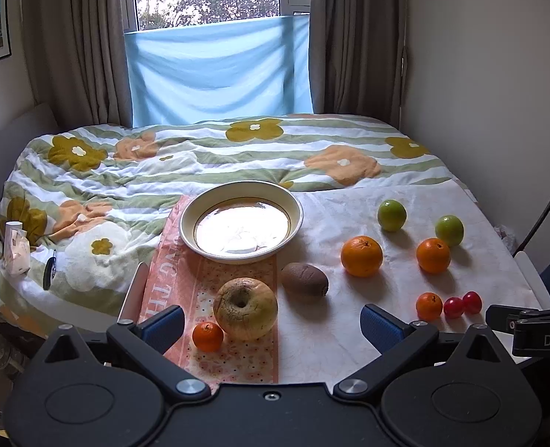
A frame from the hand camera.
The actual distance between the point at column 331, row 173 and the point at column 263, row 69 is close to 98.9 centimetres.
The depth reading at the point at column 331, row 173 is 94.9 centimetres.
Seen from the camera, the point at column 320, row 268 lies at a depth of 39.5 centimetres.
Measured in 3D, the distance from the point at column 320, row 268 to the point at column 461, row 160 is 110.4 centimetres.
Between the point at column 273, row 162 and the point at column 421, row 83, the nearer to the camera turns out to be the point at column 273, row 162.
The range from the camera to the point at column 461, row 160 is 105.0 centimetres.
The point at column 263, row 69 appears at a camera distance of 150.3 centimetres.
